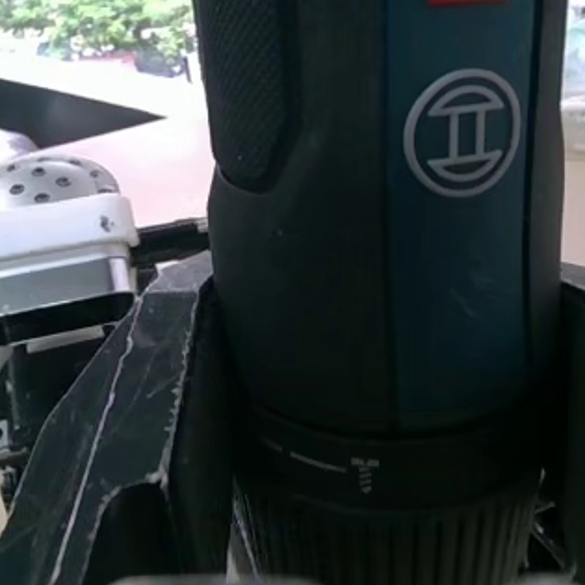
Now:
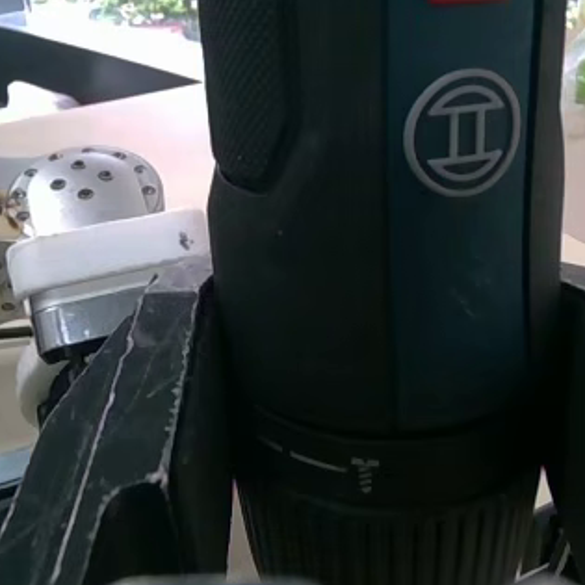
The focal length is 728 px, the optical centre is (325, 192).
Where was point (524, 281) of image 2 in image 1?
on the gripper
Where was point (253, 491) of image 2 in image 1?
on the gripper
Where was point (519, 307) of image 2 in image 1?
on the gripper
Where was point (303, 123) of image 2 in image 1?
on the gripper
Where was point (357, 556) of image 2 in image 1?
on the gripper
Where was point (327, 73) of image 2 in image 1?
on the gripper
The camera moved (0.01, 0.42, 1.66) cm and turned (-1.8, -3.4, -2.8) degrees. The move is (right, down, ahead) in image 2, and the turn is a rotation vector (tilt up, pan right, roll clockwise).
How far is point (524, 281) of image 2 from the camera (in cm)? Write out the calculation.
Match in image 1: it moves with the camera, so can't triangulate
Estimated depth ≈ 7.0 cm
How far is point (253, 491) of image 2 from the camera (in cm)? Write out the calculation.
Match in image 1: it moves with the camera, so can't triangulate
Estimated depth ≈ 8.2 cm
